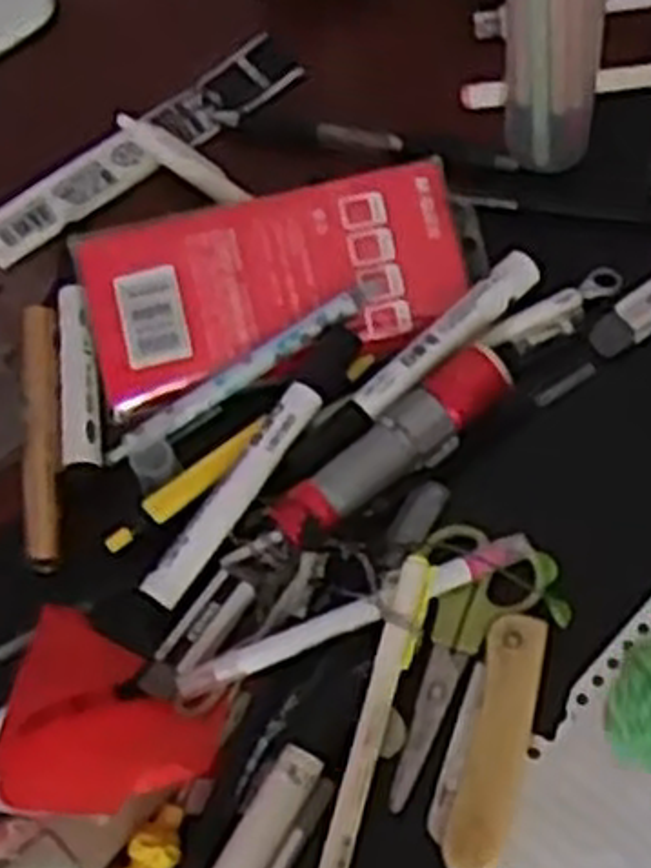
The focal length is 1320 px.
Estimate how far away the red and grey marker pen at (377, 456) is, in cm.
53.7
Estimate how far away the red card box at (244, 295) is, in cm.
57.4
